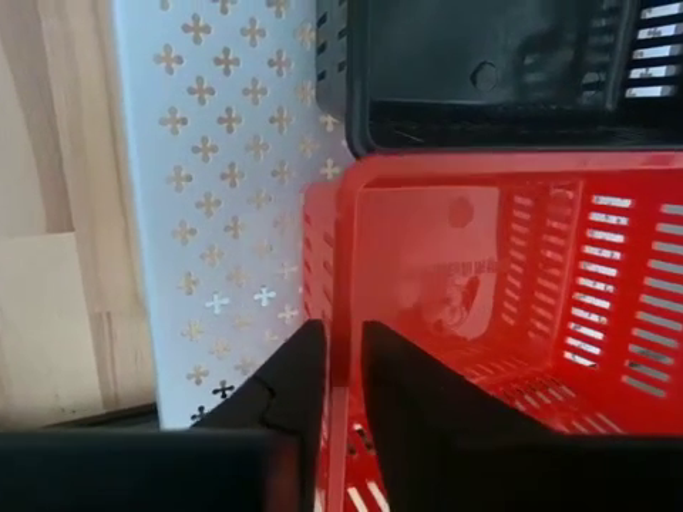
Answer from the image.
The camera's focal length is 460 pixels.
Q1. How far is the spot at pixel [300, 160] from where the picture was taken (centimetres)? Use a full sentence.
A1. The range from the camera to the spot at pixel [300, 160] is 14.4 centimetres.

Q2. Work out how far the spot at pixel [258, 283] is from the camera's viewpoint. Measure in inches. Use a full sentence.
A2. Along the camera's viewing axis, the spot at pixel [258, 283] is 5.9 inches out.

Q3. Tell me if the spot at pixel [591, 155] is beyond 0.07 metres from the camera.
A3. yes

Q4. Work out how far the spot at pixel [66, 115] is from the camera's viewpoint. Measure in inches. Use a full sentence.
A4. The spot at pixel [66, 115] has a depth from the camera of 8.9 inches.

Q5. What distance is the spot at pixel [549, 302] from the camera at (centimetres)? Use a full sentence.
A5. The spot at pixel [549, 302] lies at roughly 20.7 centimetres from the camera.

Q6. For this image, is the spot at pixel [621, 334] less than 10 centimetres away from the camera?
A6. no

